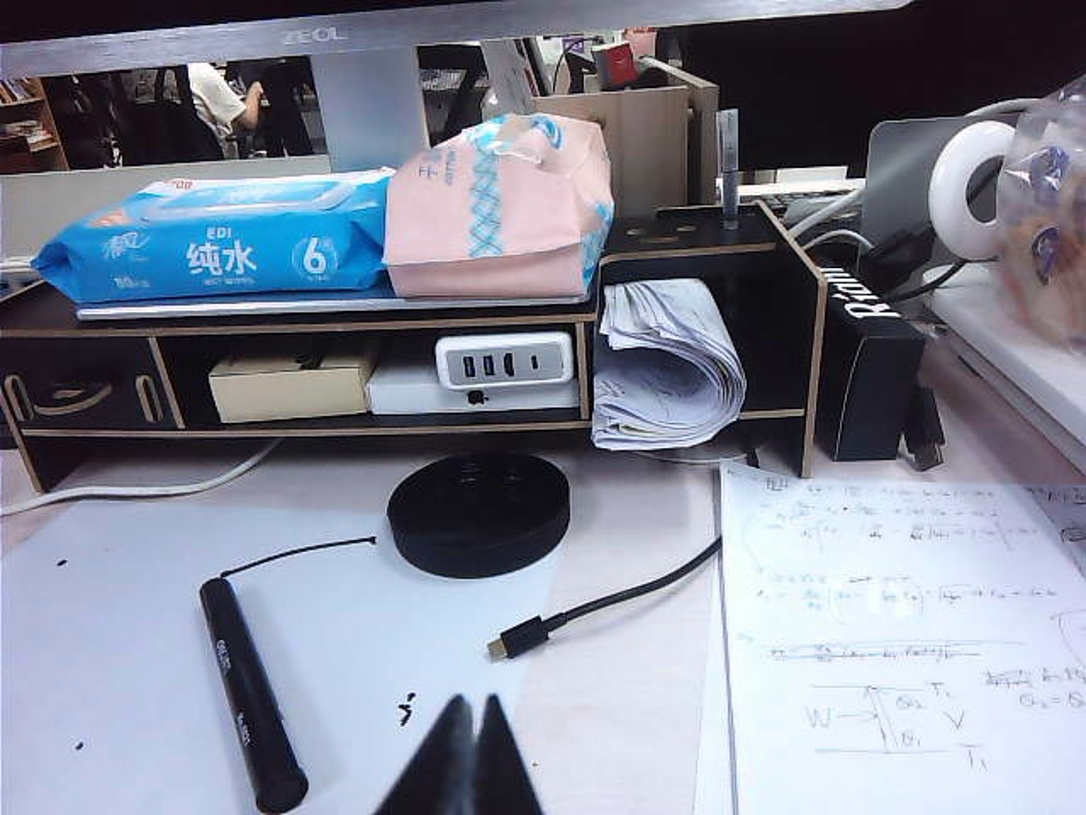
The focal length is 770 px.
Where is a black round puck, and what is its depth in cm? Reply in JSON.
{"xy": [475, 511], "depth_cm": 42.0}
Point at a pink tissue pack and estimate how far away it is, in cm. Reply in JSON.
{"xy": [503, 204], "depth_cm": 40.5}
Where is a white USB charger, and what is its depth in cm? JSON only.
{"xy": [506, 360], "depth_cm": 43.2}
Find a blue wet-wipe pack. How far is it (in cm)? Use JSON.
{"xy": [221, 236], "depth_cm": 42.2}
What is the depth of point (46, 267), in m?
0.44
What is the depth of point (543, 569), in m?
0.39
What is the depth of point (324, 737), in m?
0.30
